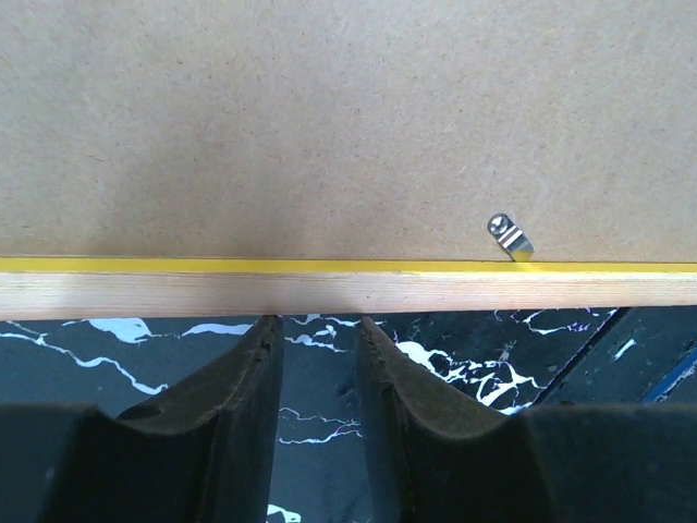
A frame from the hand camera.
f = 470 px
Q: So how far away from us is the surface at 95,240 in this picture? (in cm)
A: Roughly 12.2 centimetres.
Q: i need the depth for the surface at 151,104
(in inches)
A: 4.3 inches or so.
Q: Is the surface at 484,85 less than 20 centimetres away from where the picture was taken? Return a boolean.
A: true
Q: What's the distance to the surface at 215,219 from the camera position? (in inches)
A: 5.0 inches.
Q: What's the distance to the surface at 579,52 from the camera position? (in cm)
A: The camera is 13.5 centimetres from the surface at 579,52.
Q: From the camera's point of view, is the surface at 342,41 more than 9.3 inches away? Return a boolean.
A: false
